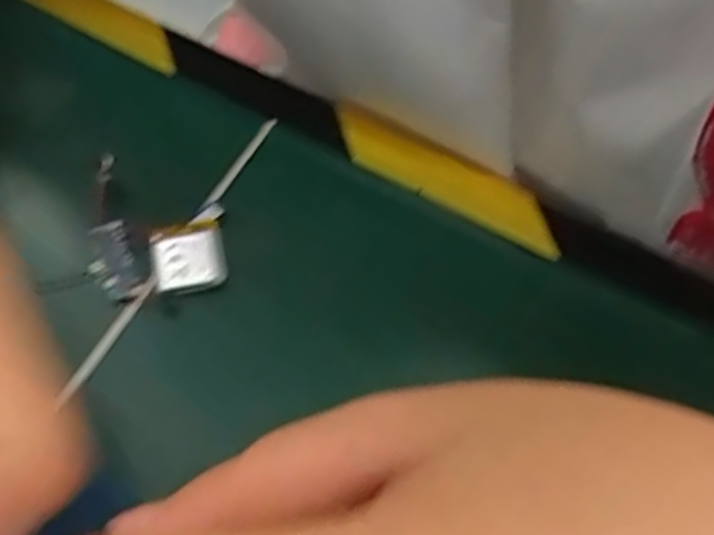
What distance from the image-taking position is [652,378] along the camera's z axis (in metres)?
0.277

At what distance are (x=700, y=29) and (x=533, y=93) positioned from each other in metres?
0.056

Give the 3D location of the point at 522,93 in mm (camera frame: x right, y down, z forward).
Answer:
(48, -52, 267)

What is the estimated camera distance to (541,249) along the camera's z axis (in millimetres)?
286

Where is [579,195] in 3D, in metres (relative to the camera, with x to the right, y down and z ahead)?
(0.071, -0.023, 0.291)

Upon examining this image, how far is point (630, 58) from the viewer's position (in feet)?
0.765

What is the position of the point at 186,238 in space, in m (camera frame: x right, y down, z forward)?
(-0.056, -0.009, 0.260)

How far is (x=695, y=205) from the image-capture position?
0.802 ft

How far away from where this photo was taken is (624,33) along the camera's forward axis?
230 millimetres

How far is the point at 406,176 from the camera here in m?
0.293

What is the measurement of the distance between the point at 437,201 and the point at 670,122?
80mm

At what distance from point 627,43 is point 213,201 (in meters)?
0.131

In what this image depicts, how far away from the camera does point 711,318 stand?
0.280 meters

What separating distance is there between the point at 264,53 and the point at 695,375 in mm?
266

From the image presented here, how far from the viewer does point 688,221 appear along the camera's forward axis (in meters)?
0.250

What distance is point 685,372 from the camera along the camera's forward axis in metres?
0.276
